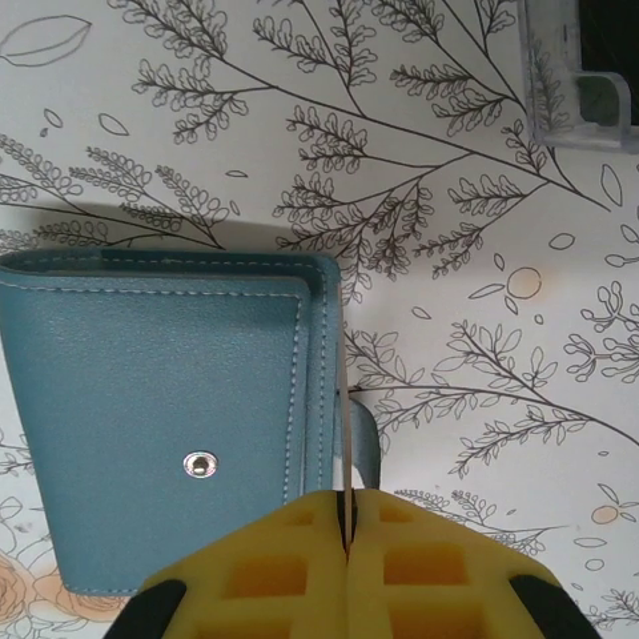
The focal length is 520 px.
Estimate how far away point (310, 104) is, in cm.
11.7
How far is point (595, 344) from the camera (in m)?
0.14
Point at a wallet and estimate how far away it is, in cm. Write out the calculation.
Pixel: (173, 373)
Endpoints: (23, 423), (339, 412)
Span in pixels = √((339 - 23)² + (423 - 412)²) = 316 px
Real span ≈ 8.1 cm
Depth = focal length · real span / span in pixels = 520 · 8.1 / 316 = 13.3 cm
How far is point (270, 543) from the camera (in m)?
0.07
